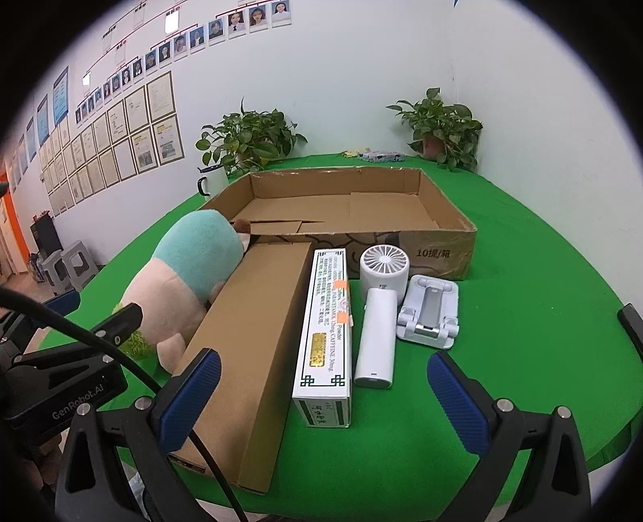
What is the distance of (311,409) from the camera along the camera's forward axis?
16.4 centimetres

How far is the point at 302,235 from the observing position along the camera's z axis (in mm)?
321

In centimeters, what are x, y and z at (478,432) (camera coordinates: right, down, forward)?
(5.0, 5.0, 5.7)

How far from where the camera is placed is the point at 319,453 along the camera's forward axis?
6.74 inches

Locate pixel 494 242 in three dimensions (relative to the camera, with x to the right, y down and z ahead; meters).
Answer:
(0.356, -0.073, 0.426)

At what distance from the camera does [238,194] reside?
60.2 cm

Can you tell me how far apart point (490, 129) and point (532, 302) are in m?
0.965

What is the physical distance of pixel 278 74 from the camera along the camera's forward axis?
108.1 centimetres

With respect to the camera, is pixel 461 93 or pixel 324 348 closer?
pixel 324 348

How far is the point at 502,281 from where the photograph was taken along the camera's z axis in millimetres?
327

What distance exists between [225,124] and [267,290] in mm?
1368

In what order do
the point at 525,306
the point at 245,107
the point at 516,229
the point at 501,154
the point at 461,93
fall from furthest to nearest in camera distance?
the point at 245,107, the point at 461,93, the point at 501,154, the point at 516,229, the point at 525,306

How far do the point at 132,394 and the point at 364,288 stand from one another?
321mm

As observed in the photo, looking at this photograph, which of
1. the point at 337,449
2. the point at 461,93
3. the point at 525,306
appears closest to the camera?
the point at 337,449

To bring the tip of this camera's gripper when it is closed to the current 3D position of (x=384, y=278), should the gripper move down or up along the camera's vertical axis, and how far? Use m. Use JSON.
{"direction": "up", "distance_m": 0.036}

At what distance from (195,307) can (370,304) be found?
0.190m

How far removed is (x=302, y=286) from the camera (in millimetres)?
266

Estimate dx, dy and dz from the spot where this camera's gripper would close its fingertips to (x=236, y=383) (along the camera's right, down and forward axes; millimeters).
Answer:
(-65, 41, 34)

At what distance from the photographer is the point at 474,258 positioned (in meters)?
0.383

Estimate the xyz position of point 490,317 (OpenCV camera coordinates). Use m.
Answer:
(0.220, 0.053, 0.272)

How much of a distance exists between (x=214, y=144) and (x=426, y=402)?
156.8 cm

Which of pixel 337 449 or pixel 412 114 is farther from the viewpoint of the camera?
pixel 412 114

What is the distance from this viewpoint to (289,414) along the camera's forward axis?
0.204 m

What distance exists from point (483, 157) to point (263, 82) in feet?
4.225

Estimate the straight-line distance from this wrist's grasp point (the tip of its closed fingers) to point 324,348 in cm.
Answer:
5.6

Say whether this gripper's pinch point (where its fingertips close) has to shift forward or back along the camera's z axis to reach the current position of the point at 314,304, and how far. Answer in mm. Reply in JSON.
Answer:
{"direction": "forward", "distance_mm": 94}

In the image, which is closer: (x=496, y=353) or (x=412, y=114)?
(x=496, y=353)
